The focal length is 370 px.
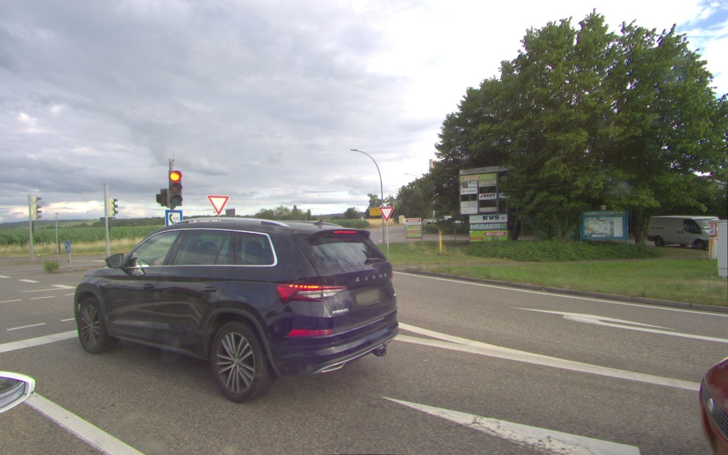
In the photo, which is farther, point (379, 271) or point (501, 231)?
point (501, 231)

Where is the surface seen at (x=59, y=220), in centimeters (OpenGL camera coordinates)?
(-2338, 100, -2857)

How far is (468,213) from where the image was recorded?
26.0 m

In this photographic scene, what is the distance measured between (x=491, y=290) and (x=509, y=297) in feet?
3.18

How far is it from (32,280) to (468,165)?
23.0m

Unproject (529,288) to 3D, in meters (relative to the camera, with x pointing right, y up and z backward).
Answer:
(4.53, -1.41, -10.19)

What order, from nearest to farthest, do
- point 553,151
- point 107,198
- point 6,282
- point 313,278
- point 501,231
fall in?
point 313,278
point 6,282
point 107,198
point 553,151
point 501,231

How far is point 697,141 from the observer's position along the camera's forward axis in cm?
1777

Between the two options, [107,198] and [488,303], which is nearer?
[488,303]

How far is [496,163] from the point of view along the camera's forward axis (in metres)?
26.0

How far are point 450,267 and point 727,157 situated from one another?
1333 centimetres

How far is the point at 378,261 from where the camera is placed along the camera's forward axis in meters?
3.82

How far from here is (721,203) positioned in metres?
28.1

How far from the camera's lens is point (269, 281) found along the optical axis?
3.21 metres

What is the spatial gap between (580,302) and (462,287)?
313 centimetres

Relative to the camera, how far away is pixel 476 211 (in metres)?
25.7

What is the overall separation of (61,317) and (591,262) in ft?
64.1

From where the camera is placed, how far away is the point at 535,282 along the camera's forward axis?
10733 millimetres

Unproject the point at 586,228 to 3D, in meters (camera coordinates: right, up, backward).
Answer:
(11.89, 0.30, -19.95)

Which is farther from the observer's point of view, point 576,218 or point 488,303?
point 576,218

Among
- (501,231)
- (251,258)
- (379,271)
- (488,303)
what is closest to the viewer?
(251,258)

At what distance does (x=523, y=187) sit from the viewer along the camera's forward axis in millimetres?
24090

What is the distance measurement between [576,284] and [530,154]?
498 inches
